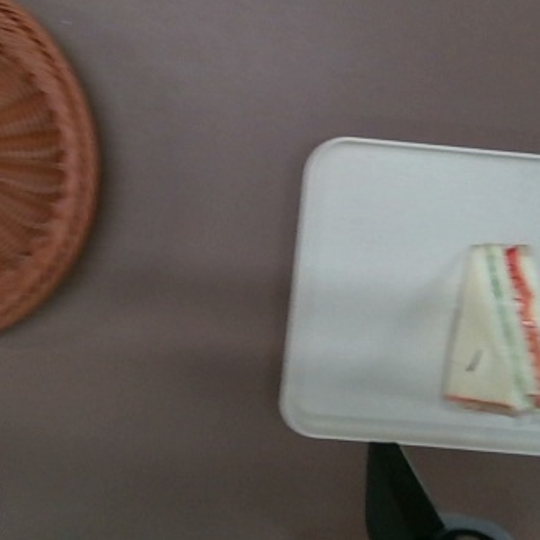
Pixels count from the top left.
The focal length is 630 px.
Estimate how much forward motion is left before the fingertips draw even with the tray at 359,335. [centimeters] 38.2
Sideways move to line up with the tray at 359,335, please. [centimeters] right by 12.6
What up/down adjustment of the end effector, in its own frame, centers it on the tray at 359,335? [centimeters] down by 9.1
